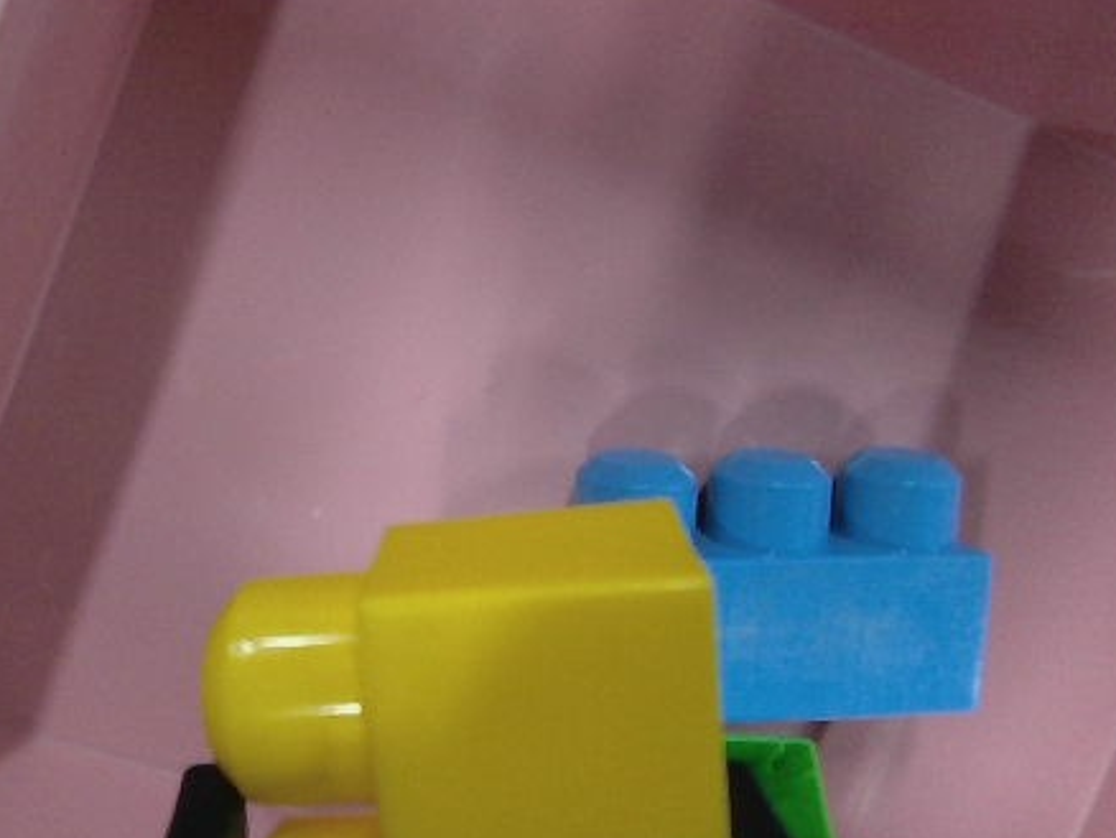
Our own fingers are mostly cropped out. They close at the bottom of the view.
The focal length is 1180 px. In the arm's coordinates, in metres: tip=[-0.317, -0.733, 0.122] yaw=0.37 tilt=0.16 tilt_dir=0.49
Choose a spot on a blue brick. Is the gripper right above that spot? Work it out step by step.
Blue brick: pixel (852, 594)
Going straight down, the gripper lands at: (478, 808)
Gap right in the picture ≈ 0.106 m
Gap up in the picture ≈ 0.000 m
Picture right, in the arm's axes = (cos(yaw), sin(yaw)) = (cos(0.37), sin(0.37)) = (0.932, 0.362)
Picture up, in the arm's axes = (-sin(yaw), cos(yaw)) = (-0.362, 0.932)
Move = gap right · picture right + gap up · picture up = 0.106 · (0.932, 0.362) + 0.000 · (-0.362, 0.932) = (0.099, 0.038) m
New position = tip + move = (-0.317, -0.733) + (0.099, 0.038) = (-0.218, -0.695) m
Length of the move = √(0.099² + 0.038²) = 0.106 m
Lined up (within 0.02 m)? 0.106 ≥ 0.02, so no
